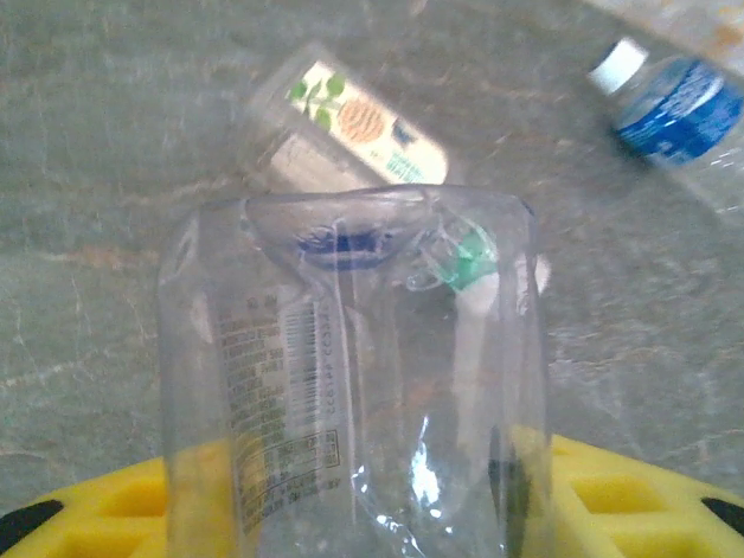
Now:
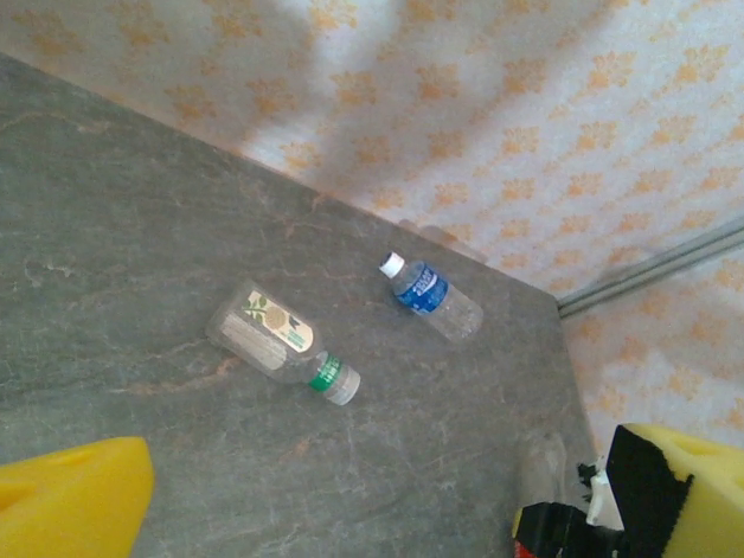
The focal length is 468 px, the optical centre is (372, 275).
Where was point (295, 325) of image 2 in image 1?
[406, 141]
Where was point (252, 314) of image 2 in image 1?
[309, 110]
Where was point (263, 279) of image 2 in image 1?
[363, 81]
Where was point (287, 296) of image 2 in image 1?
[407, 116]
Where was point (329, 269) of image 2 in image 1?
[492, 77]
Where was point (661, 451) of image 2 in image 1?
on the gripper
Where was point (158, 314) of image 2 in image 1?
[151, 126]
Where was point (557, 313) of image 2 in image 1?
out of view
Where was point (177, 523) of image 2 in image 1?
hidden
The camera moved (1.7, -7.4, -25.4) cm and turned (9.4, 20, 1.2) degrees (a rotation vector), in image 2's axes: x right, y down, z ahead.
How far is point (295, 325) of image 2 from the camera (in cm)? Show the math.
Same point in image 1: (406, 141)
Lens distortion: small
Corrected for the turn = (406, 141) rotated by (-9.4, -20, -1.2) degrees = (238, 219)
Shift in y = 219 - 325 = -106 px
Pixels from centre = 219 - 275 = -56 px
Depth = (focal length × move down - pixels from centre × move ahead) / shift = (468 × (-7.4) - (-56) × (-25.4)) / (-106) = (-3463.2 - 1422.4) / (-106) = -4885.6 / (-106) = 46.1 cm
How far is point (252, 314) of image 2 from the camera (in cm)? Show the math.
Same point in image 1: (309, 110)
Lens distortion: small
Corrected for the turn = (309, 110) rotated by (-9.4, -20, -1.2) degrees = (131, 182)
Shift in y = 182 - 314 = -132 px
Pixels from centre = 182 - 275 = -93 px
Depth = (focal length × move down - pixels from centre × move ahead) / shift = (468 × (-7.4) - (-93) × (-25.4)) / (-132) = (-3463.2 - 2362.2) / (-132) = -5825.4 / (-132) = 44.1 cm
